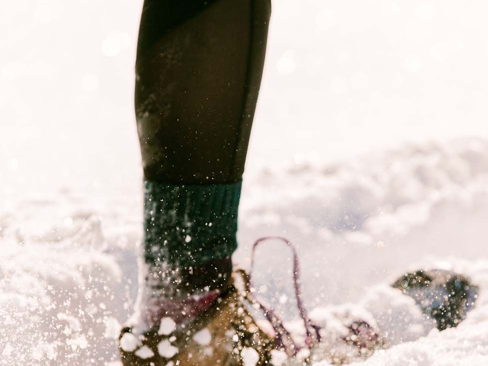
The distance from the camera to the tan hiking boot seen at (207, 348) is 112.5 cm.
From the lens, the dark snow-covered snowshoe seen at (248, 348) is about 116.5 cm away.
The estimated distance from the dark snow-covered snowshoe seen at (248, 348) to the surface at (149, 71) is 28.4 cm.
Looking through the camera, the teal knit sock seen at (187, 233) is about 110.9 cm away.
